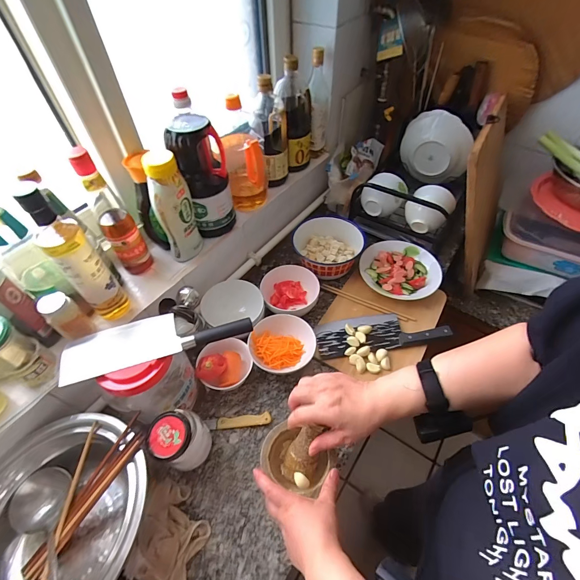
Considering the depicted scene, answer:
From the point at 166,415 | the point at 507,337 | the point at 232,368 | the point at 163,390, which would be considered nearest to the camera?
the point at 507,337

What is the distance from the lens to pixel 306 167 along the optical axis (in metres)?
0.85

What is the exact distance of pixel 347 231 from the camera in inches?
32.78

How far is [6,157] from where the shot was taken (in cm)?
53.4

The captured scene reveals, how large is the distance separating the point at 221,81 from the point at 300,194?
0.33m

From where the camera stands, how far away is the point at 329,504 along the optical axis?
0.43m

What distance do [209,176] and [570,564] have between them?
0.67 meters

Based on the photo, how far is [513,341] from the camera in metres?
0.39

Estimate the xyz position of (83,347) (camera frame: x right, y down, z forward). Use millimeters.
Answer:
(-327, 92, 506)

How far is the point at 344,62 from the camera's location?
0.78 meters

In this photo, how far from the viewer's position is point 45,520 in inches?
19.22

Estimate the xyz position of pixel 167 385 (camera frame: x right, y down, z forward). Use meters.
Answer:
(-0.216, 0.168, 0.562)

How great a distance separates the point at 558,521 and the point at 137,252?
664 millimetres

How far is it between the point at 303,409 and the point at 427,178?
0.75 m

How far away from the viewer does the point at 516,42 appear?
664 millimetres

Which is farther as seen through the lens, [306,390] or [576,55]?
[576,55]

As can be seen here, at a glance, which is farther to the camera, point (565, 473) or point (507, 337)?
point (507, 337)

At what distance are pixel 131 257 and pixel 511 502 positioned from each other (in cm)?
65.5

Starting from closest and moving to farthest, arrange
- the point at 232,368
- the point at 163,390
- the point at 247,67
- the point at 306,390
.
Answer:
the point at 306,390, the point at 163,390, the point at 232,368, the point at 247,67

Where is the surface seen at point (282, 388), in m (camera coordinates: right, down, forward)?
(-0.016, 0.203, 0.658)

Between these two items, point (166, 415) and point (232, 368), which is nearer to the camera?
point (166, 415)

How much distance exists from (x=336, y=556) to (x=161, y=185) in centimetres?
57.6

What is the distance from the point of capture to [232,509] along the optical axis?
1.740 feet
